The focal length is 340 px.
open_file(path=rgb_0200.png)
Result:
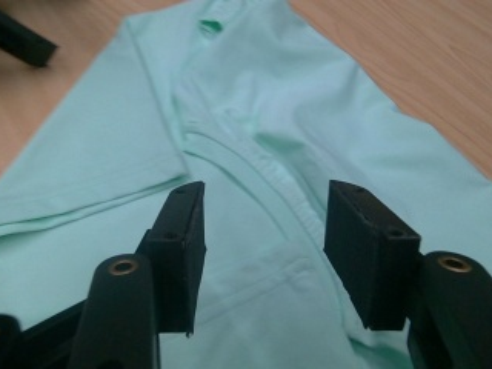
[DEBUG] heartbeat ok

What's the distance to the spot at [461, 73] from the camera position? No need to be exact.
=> 266mm
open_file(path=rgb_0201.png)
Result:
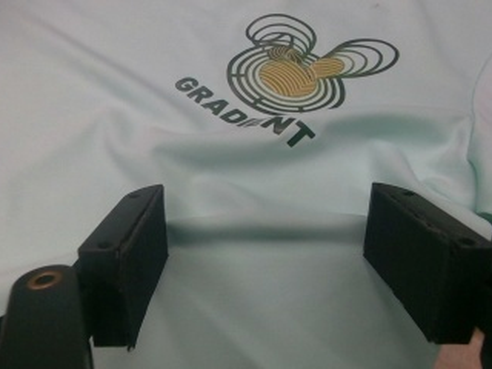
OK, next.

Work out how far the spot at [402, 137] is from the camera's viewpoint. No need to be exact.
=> 144mm
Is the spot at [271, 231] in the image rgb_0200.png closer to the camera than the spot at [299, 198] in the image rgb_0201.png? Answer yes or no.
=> no
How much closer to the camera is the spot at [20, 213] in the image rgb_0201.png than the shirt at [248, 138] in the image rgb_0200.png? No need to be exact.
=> 110mm
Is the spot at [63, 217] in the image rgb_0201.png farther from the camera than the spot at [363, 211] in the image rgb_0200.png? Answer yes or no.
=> yes
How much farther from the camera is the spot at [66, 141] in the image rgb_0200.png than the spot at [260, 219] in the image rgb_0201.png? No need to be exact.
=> 100mm
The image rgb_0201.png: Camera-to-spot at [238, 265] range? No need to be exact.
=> 96mm
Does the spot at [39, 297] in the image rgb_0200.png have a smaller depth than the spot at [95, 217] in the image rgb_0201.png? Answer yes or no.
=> no
